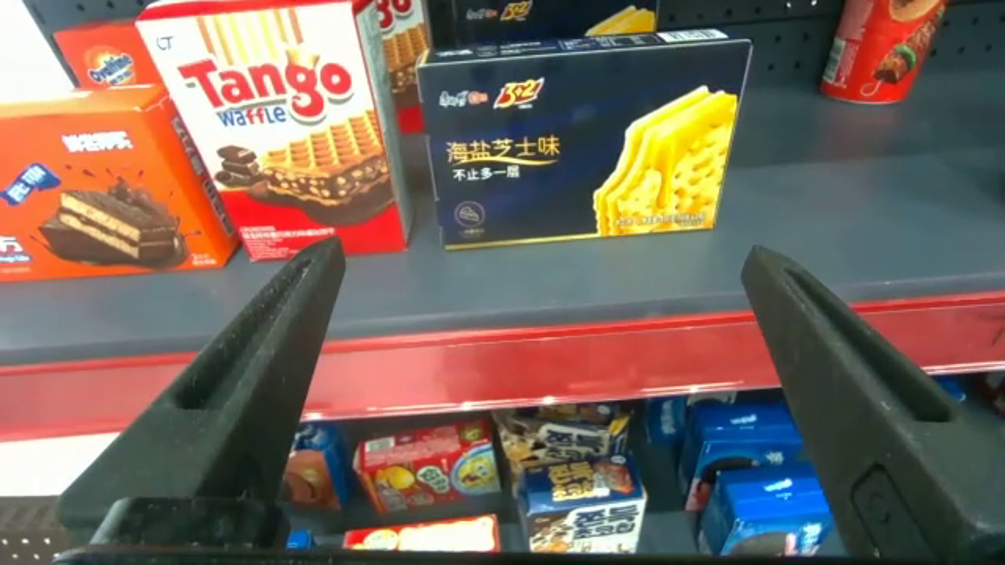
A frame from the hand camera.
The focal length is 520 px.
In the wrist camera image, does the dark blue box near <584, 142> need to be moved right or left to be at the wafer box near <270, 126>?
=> Left
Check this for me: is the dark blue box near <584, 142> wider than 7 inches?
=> No
